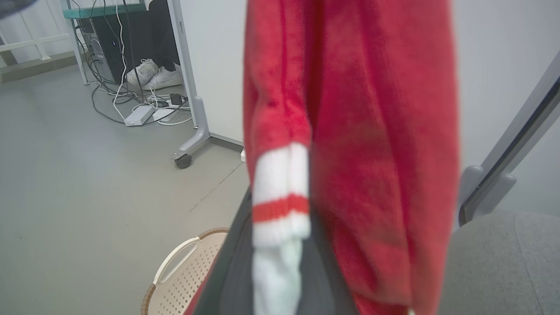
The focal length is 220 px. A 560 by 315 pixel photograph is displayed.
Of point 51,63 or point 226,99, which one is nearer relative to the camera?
point 226,99

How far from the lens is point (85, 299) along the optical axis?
49.1cm

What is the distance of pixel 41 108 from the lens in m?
1.289

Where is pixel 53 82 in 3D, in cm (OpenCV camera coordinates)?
(-184.0, -60.4, 165.9)

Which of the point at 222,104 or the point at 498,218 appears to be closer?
the point at 498,218

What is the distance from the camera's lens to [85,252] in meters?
0.585

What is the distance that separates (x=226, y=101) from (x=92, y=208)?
1.955 feet

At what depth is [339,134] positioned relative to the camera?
0.068 meters

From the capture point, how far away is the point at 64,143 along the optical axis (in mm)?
1005

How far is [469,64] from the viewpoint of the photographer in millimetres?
457

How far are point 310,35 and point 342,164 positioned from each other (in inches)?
1.61

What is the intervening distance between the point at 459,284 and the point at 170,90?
5.955 feet

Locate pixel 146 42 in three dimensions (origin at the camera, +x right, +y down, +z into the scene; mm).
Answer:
(-930, -813, 1489)

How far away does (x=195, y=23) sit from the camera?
0.697m

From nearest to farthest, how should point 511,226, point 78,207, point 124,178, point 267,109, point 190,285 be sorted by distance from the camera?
point 267,109, point 511,226, point 190,285, point 78,207, point 124,178

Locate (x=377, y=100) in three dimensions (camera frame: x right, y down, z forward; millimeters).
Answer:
(29, -16, 61)

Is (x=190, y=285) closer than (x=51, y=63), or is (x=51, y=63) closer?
(x=190, y=285)

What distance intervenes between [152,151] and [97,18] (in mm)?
998

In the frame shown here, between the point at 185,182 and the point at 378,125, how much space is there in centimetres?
86.1

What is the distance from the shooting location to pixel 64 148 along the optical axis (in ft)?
3.172

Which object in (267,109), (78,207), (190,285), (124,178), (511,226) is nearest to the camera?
(267,109)

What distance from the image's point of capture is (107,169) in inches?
34.14

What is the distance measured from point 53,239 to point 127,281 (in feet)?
1.017
